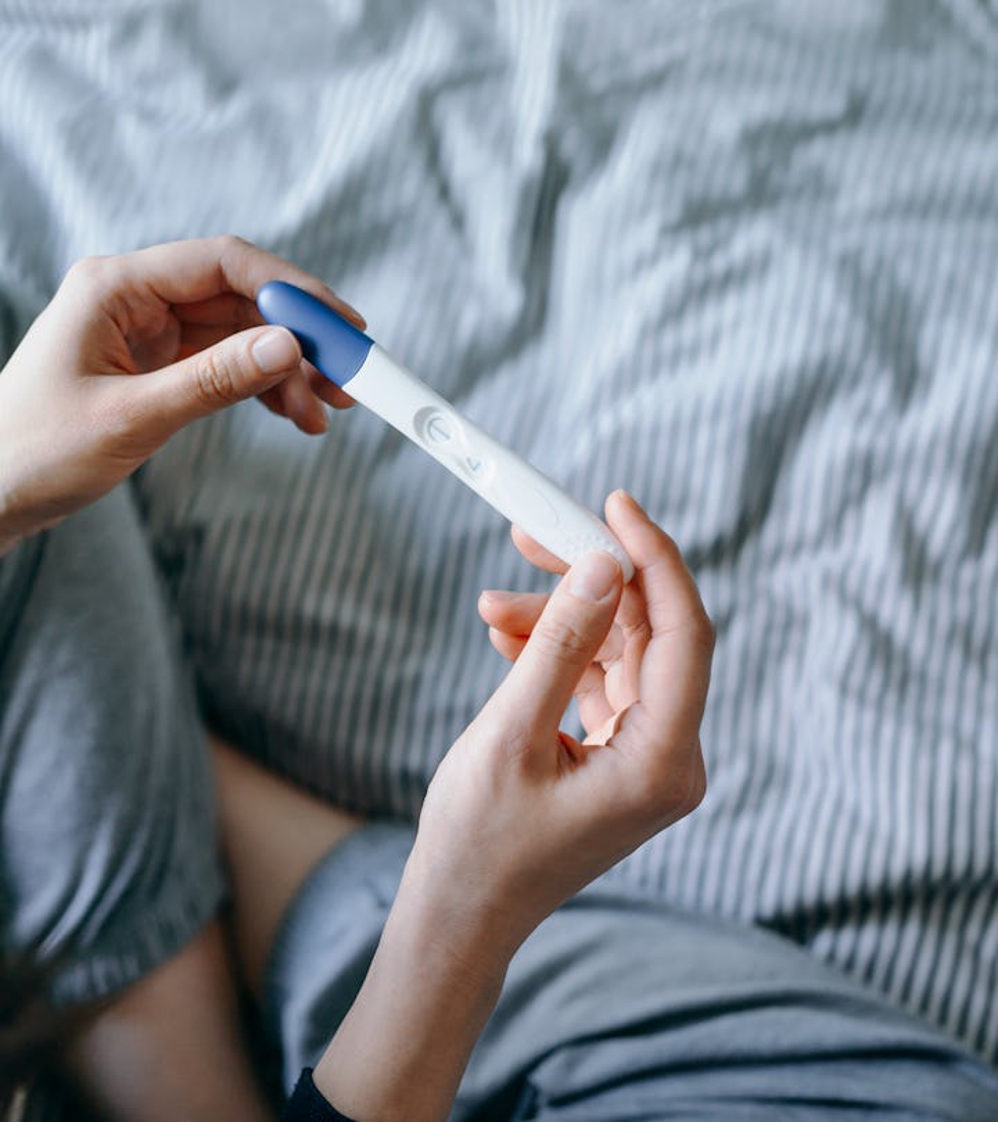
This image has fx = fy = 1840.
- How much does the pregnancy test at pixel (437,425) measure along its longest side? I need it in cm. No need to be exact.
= 13
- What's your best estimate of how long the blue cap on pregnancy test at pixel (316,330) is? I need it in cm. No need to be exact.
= 4
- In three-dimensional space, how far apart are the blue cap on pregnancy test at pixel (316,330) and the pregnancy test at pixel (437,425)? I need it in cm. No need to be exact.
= 4
